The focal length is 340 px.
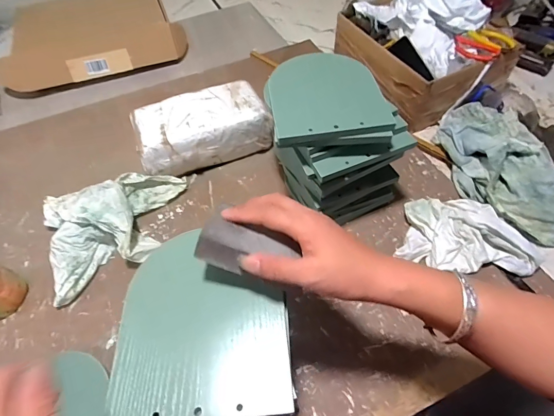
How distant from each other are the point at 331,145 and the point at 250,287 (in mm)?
220

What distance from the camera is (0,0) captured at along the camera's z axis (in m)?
1.043

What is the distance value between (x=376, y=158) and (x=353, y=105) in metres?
0.079

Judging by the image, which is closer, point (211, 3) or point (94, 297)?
point (94, 297)

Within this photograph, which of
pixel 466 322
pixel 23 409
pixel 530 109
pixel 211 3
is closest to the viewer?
pixel 23 409

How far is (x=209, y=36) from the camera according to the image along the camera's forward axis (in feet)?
3.220

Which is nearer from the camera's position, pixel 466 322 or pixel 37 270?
pixel 466 322

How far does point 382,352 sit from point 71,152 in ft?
2.273

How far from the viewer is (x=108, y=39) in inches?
32.25

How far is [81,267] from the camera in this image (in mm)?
537

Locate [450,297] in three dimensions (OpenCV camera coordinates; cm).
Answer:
(13.9, 7.2, 27.7)

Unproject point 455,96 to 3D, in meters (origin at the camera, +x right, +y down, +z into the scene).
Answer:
(0.366, -0.229, 0.708)

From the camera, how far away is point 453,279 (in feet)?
0.943

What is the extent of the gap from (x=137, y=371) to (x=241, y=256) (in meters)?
0.125

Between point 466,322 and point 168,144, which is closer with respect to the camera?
point 466,322

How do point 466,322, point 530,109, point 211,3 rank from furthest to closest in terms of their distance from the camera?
point 211,3, point 530,109, point 466,322

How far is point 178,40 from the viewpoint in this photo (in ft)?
2.950

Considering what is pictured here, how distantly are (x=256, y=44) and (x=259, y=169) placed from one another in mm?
481

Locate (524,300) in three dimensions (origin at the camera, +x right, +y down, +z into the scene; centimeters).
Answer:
(19.5, 7.3, 27.2)

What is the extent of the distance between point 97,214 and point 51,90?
51.2cm

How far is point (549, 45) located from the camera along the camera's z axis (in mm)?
877

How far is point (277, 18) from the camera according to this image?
3.412ft

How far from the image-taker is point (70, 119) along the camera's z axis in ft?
2.591
